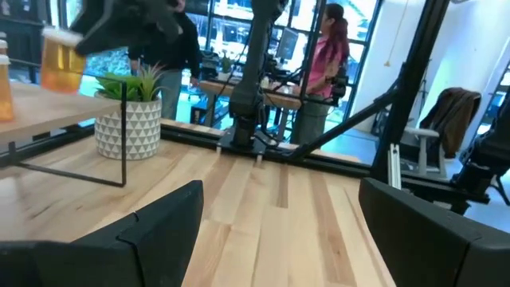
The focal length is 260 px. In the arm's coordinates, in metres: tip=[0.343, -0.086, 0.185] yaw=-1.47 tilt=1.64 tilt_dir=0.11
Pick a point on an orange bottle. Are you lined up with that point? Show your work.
Orange bottle: pixel (61, 59)
Going straight down, the gripper lands: below the image
Error right in the image ~ -0.237 m
Error up in the image ~ 0.201 m
Image right, in the arm's axes = (cos(yaw), sin(yaw)) = (cos(-1.47), sin(-1.47)) = (0.101, -0.995)
Image up, in the arm's axes = (-sin(yaw), cos(yaw)) = (0.995, 0.101)
Move = error right * image right + error up * image up = -0.237 * (0.101, -0.995) + 0.201 * (0.995, 0.101) = (0.176, 0.256) m
Target = tip + move = (0.343, -0.086) + (0.176, 0.256) = (0.519, 0.170) m
Distance to move = sqrt(0.176**2 + 0.256**2) = 0.311 m
Lined up (within 0.02 m)? 0.311 >= 0.02, so no
